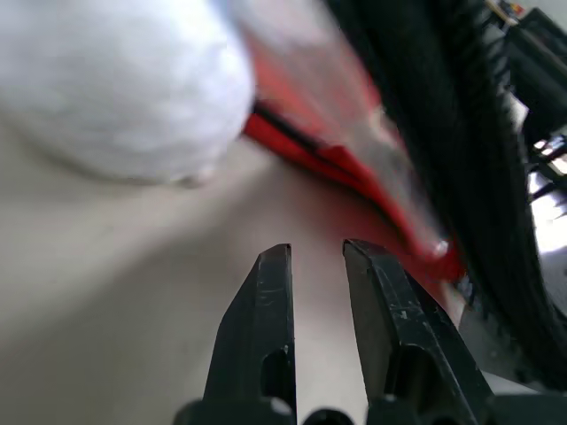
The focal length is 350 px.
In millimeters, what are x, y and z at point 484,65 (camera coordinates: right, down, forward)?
(50, -37, 84)

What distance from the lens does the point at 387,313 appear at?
0.217ft

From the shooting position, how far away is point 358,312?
3.33 inches

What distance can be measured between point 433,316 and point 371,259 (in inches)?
0.71

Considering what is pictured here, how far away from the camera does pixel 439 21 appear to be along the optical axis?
83 mm

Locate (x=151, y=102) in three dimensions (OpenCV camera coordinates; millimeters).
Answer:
(-36, -31, 95)

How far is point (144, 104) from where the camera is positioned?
0.310 feet

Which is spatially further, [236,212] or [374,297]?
[236,212]

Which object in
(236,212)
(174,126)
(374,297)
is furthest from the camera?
(236,212)

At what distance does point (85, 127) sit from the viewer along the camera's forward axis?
95mm

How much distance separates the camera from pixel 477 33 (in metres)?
0.081

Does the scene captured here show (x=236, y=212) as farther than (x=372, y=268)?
Yes

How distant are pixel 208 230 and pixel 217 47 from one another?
0.077 metres

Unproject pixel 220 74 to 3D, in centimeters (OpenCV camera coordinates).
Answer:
(-1.9, -4.3, 10.7)

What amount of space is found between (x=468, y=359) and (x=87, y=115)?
4.12 inches

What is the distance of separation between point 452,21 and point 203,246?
0.115 metres

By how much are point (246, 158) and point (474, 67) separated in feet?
0.402

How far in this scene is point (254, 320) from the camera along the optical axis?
0.066 metres

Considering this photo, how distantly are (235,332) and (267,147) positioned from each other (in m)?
0.146

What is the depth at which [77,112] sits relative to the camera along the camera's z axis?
0.091 m

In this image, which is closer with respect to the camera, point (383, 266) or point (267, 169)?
point (383, 266)

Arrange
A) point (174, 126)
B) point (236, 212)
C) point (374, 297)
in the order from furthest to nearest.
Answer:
point (236, 212), point (174, 126), point (374, 297)

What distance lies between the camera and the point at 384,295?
0.229 feet
